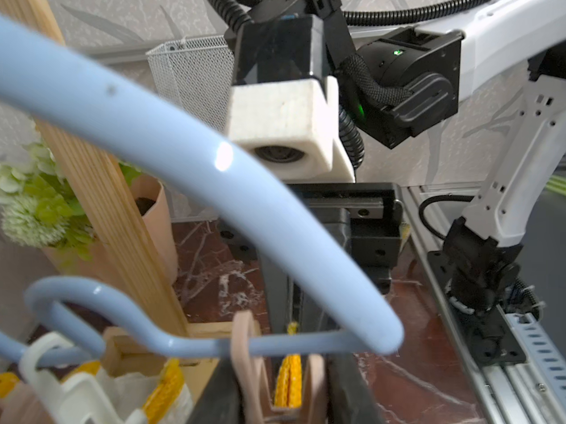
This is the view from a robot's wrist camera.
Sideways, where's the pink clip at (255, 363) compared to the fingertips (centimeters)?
For the pink clip at (255, 363): 0.8cm to the left.
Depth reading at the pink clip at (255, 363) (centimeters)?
Maybe 7.5cm.
